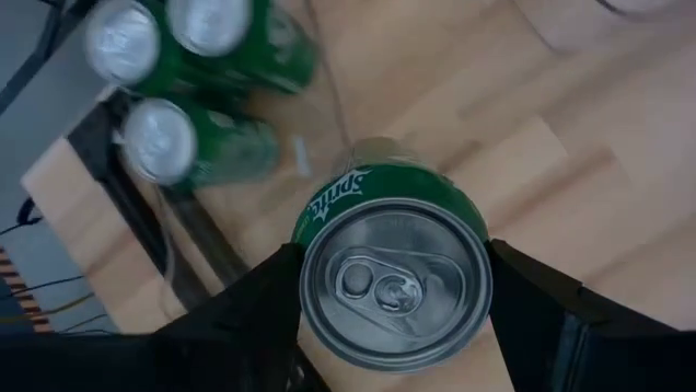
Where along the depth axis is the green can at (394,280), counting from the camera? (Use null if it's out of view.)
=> 0.097 meters
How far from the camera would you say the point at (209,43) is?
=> 0.218 meters
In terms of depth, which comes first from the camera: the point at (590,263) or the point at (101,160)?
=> The point at (590,263)
